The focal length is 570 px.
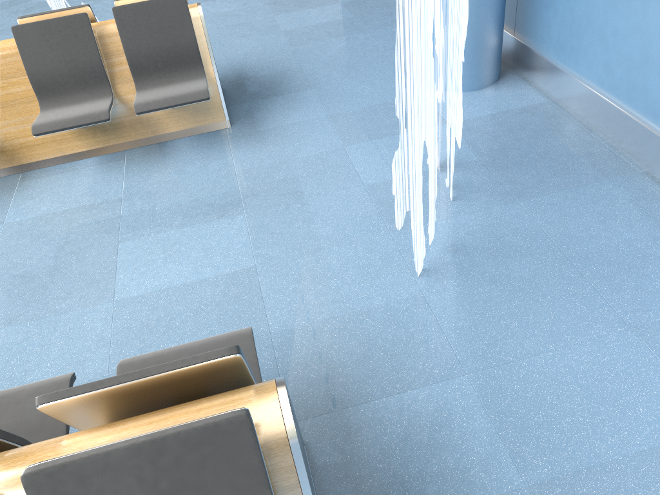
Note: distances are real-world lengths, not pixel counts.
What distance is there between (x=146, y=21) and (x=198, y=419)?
3.35 metres

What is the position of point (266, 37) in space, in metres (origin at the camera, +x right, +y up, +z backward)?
(-0.62, 2.06, -5.60)

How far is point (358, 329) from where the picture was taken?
2.58 m

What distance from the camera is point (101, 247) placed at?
3273mm

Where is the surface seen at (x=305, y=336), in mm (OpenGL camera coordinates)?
(-109, -400, -2582)

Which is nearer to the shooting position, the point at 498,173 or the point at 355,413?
the point at 355,413

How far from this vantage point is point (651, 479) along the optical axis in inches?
75.6

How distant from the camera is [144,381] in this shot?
1.37 meters

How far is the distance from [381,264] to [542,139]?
1.51 metres

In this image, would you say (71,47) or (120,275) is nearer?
(120,275)

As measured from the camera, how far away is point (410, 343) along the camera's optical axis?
248 centimetres

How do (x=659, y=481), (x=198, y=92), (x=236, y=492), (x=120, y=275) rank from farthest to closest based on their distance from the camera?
(x=198, y=92)
(x=120, y=275)
(x=659, y=481)
(x=236, y=492)

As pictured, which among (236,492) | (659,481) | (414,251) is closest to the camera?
(236,492)

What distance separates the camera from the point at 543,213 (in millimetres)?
3051

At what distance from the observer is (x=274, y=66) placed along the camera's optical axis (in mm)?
5023

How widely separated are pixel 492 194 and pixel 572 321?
994 millimetres

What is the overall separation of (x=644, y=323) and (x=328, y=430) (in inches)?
55.4

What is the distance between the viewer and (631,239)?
2.82m

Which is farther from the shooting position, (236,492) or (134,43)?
(134,43)

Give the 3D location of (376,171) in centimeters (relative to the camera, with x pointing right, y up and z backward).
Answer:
(29, 47, -355)

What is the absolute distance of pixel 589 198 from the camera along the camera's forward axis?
3.10 metres

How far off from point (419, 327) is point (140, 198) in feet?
6.70

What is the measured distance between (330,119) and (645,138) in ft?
6.65
